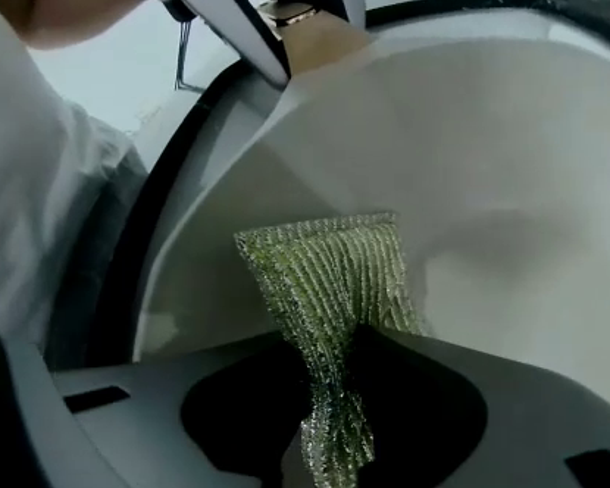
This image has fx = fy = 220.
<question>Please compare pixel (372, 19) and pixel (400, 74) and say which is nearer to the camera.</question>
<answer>pixel (400, 74)</answer>
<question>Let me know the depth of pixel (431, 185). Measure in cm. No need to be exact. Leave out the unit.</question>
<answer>11</answer>
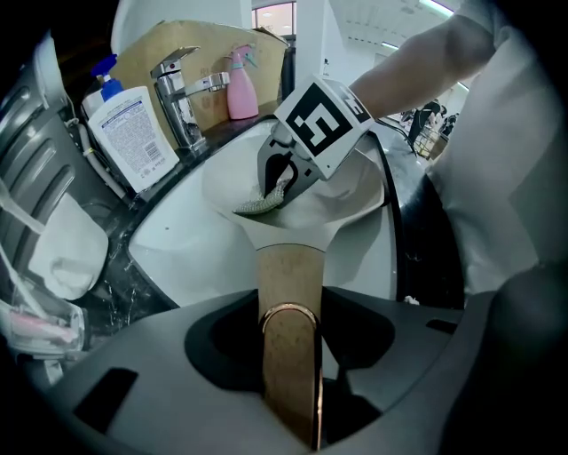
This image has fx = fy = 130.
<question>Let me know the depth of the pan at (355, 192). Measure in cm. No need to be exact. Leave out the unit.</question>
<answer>21</answer>
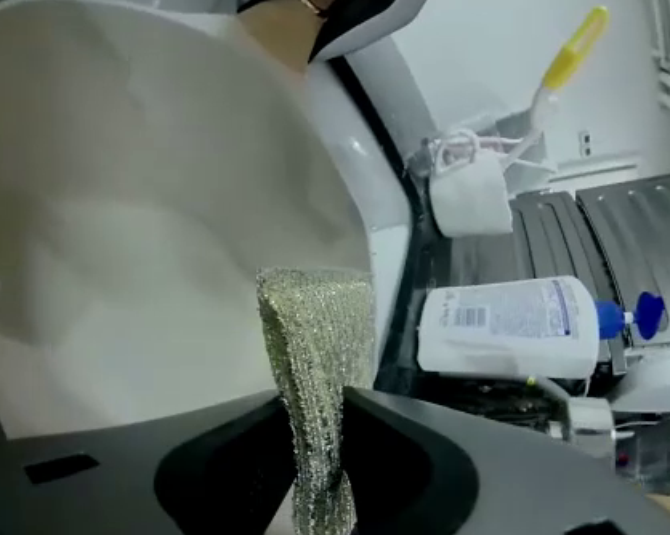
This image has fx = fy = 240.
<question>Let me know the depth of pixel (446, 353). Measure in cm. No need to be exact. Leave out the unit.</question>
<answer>19</answer>
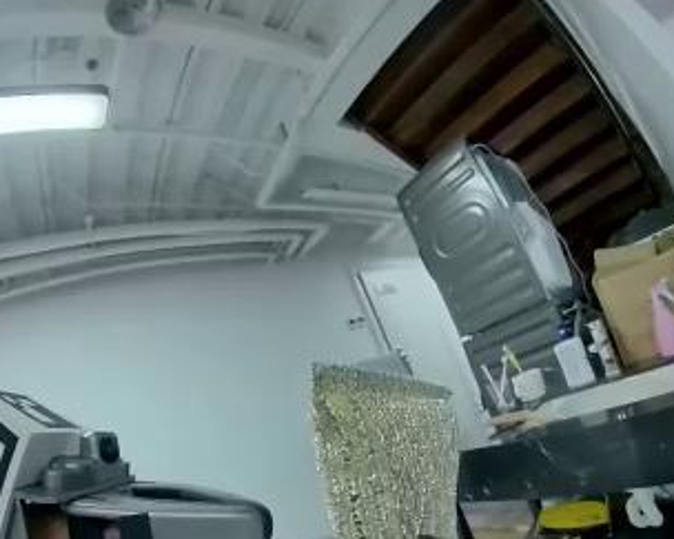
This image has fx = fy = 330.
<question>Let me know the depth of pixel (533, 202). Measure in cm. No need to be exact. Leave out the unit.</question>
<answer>152</answer>
